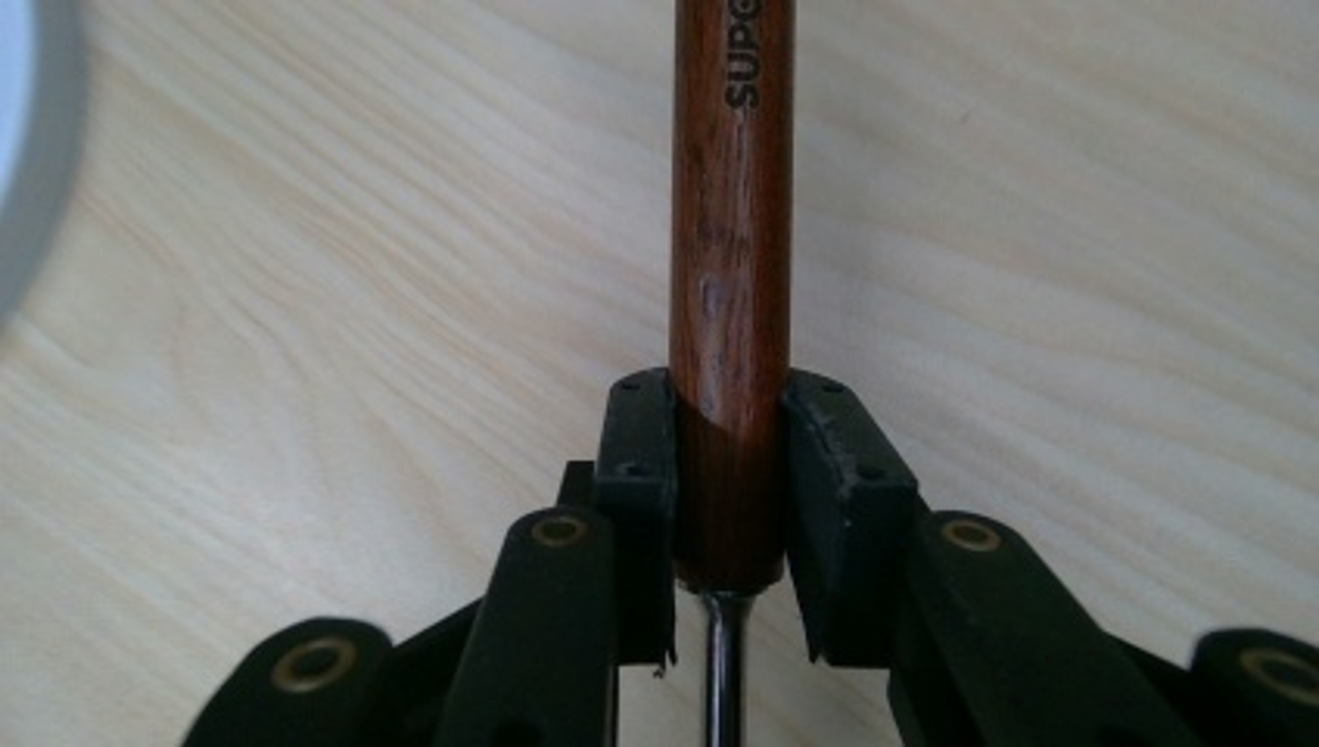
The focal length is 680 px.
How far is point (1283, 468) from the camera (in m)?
0.13
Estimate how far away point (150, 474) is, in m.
0.15
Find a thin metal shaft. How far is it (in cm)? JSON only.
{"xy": [726, 605], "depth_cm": 8.8}
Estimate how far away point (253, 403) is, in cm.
15.1
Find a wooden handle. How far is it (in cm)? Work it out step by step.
Position in the image: (735, 32)
Endpoints: (674, 294), (789, 296)
Size in the image = sqrt((789 - 674)^2 + (296 - 294)^2) = 115 px
True size: about 1.5 cm
Depth = focal length * true size / size in the image = 680 * 1.5 / 115 = 8.9 cm
